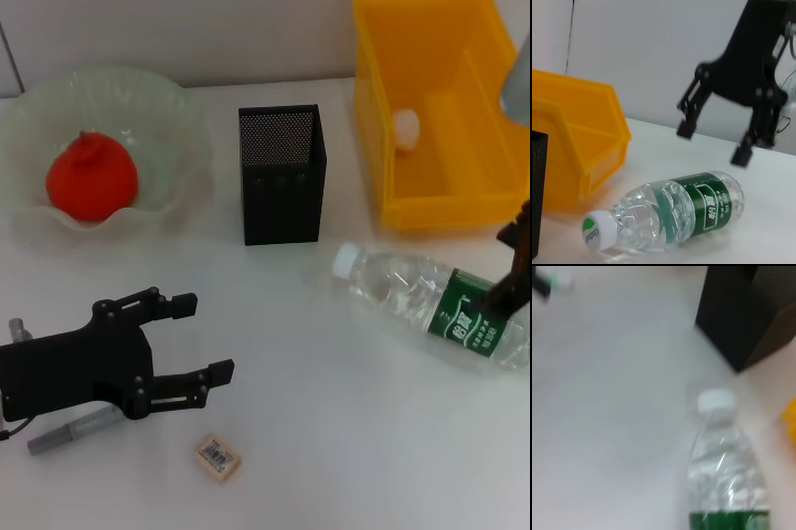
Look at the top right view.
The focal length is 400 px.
**Quick one: is the bottle at pixel 670,211 under 9.5 centimeters wide? Answer in JSON.**
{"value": true}

